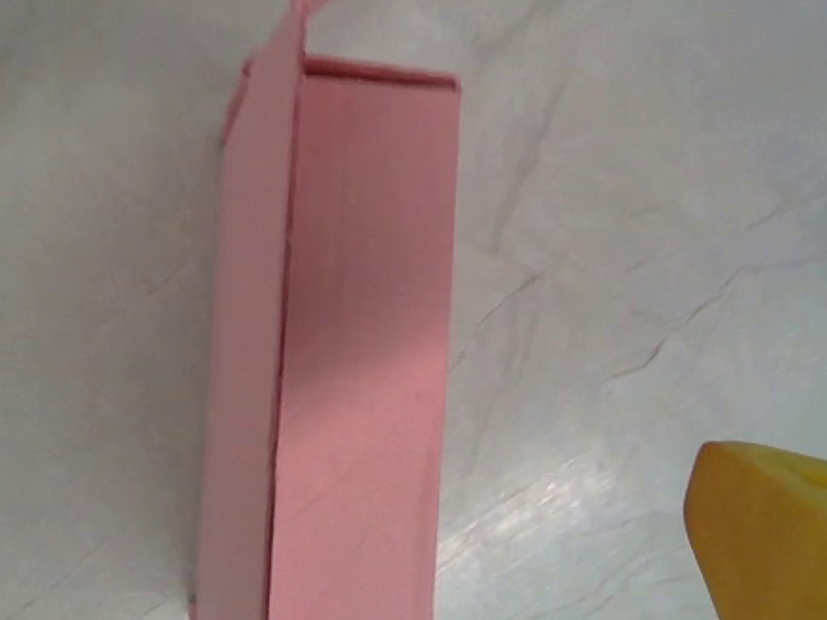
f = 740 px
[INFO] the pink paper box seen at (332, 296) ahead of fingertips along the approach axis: 47 mm
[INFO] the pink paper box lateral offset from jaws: right 4 mm
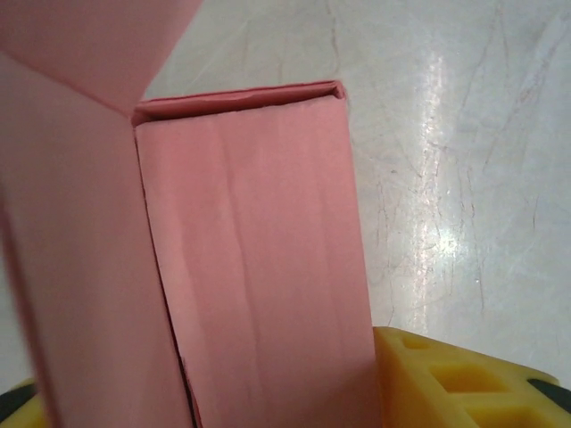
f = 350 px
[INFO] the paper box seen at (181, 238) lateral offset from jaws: left 21 mm
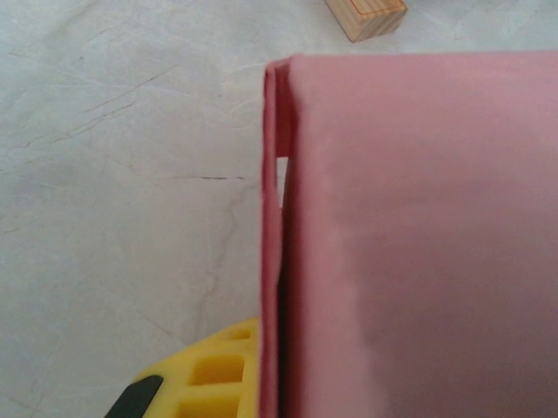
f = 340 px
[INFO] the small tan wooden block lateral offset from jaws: right 44 mm
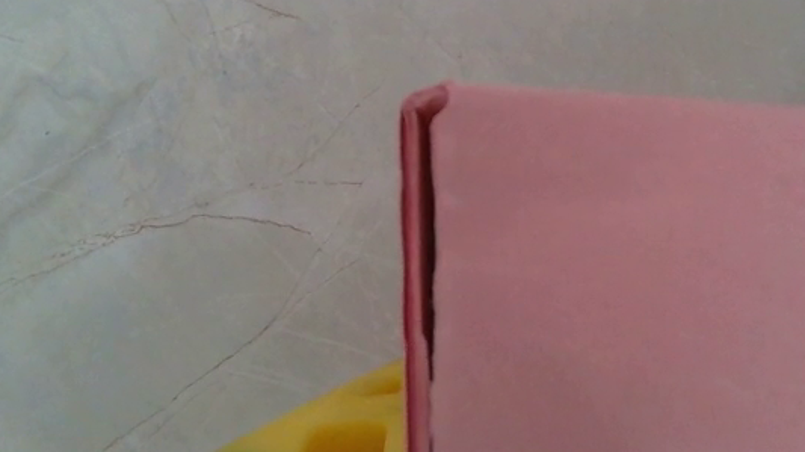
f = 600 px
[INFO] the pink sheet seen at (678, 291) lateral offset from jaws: right 16 mm
